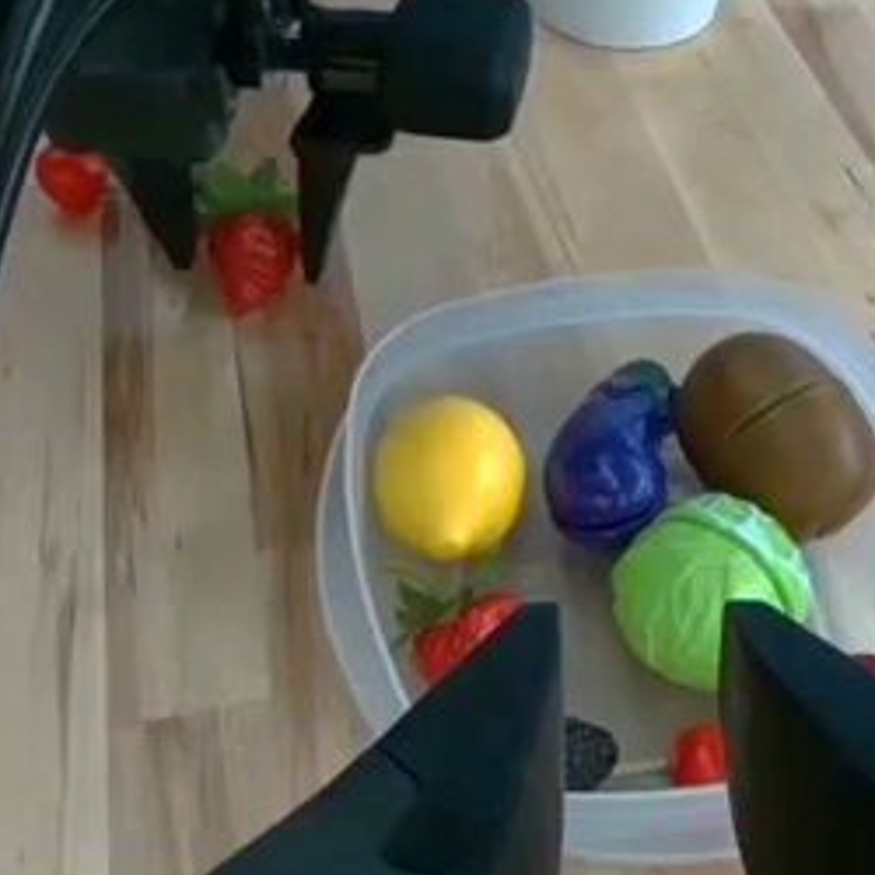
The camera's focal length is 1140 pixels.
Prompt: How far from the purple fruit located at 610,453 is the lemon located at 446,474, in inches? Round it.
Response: Roughly 2 inches

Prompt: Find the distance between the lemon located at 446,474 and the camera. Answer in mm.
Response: Roughly 311 millimetres

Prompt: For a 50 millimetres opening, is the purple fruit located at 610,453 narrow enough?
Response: Yes

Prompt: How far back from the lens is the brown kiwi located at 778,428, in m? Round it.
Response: Roughly 0.32 metres

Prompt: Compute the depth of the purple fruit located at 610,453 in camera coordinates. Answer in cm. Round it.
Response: Roughly 32 centimetres

